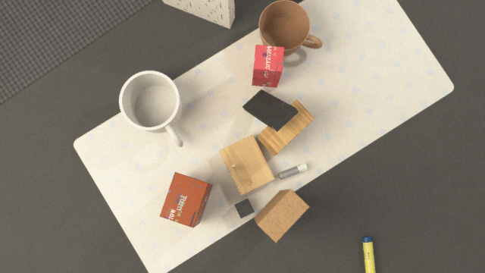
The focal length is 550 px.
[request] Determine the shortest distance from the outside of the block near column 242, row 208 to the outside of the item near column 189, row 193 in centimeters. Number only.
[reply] 4.6
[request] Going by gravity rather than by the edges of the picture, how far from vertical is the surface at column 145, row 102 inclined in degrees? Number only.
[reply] 90
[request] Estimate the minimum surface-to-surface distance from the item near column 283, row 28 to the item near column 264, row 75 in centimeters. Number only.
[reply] 1.1
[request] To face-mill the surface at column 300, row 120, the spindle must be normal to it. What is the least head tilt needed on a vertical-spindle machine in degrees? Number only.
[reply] 0
